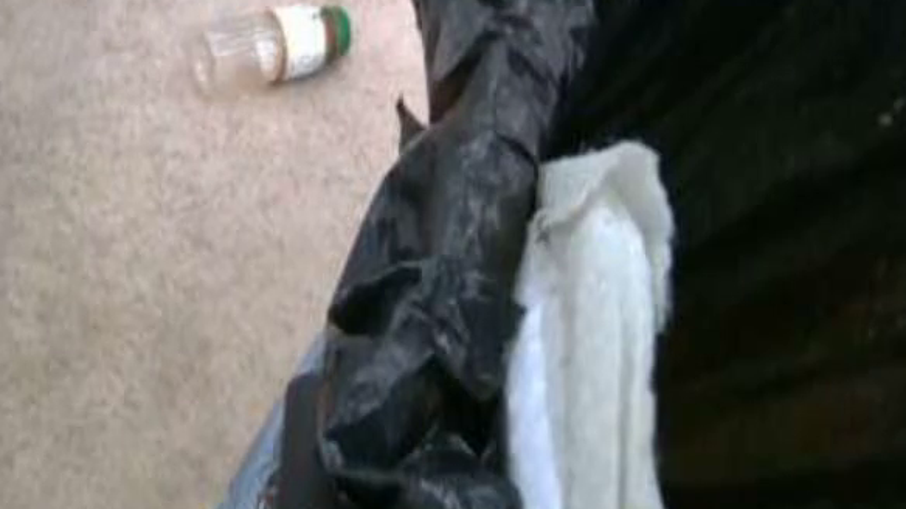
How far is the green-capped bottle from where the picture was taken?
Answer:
0.733 m.
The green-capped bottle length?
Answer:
0.162 m.
